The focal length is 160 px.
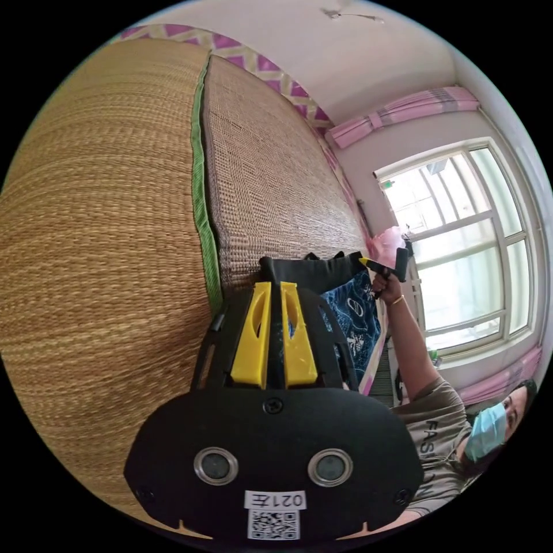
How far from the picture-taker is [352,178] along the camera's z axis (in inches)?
63.91

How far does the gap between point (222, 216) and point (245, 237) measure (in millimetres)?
45

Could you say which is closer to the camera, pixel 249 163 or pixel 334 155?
pixel 249 163

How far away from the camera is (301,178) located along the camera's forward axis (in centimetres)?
48.9

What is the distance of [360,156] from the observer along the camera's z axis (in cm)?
149.5

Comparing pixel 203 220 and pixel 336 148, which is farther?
pixel 336 148

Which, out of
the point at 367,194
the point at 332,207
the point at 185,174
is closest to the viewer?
the point at 185,174

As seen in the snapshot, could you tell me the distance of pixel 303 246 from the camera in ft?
1.193

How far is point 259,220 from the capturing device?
10.47 inches

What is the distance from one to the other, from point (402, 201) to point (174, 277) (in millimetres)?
2285

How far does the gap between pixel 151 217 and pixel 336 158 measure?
7.694 feet

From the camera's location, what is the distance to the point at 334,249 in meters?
0.525

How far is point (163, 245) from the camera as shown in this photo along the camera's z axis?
13.8 cm

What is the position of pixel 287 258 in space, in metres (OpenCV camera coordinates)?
(0.015, -0.045, 0.301)

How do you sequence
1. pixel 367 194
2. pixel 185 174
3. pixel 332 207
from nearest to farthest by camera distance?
pixel 185 174
pixel 332 207
pixel 367 194

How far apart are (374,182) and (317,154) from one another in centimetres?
110.9

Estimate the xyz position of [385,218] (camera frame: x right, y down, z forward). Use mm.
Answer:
(1211, -732, 1535)

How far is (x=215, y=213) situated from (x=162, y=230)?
78 millimetres

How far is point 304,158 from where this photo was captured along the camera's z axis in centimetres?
60.1

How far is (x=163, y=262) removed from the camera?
0.135m

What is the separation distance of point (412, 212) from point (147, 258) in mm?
2297

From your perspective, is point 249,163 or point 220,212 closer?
point 220,212

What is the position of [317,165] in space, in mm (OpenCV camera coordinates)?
(208, -636, 739)
